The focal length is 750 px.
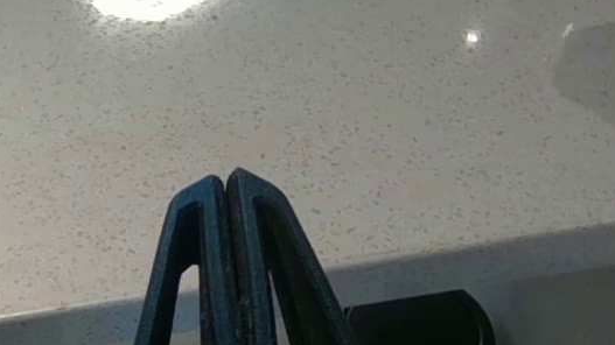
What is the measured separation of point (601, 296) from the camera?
2.522 ft

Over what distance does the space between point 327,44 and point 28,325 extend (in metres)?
0.266

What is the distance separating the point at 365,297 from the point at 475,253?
0.192 ft

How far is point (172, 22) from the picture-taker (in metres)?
0.525

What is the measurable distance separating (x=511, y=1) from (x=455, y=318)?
541 millimetres

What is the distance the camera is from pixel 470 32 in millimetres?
515

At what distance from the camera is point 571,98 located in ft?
1.540

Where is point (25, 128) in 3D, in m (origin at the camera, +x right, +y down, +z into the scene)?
(-0.176, -0.028, 0.447)

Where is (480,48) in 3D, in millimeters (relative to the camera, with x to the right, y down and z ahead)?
(104, -76, 503)

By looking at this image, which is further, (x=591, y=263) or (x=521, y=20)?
(x=521, y=20)

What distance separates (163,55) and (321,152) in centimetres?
13.8

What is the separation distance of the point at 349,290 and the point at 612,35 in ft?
0.818

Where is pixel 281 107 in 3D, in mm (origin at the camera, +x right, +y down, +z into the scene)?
(-18, -38, 462)

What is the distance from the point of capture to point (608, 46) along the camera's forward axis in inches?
19.84

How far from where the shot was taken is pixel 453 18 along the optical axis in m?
0.525

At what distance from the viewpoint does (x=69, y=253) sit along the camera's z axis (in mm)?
379

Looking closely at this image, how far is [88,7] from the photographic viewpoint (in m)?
0.539

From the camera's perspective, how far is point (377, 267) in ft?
1.265

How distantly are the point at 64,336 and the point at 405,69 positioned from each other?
26.4 centimetres
